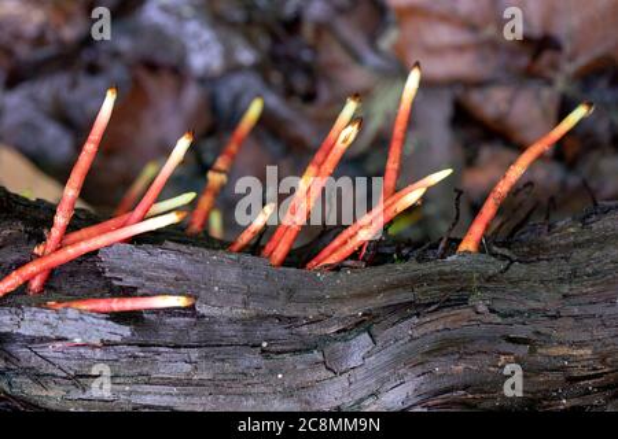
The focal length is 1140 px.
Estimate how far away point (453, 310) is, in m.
0.31
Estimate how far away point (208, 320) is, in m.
0.31
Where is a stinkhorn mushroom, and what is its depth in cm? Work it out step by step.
Pixel: (74, 185)
Edges: (33, 292), (113, 87)
Span in the image = √((113 − 33)² + (292 − 87)²) = 220 px
Real span ≈ 6.0 cm
Distance = focal length × real span / span in the image = 1140 × 6.0 / 220 = 31.1 cm
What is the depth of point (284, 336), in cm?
31.3
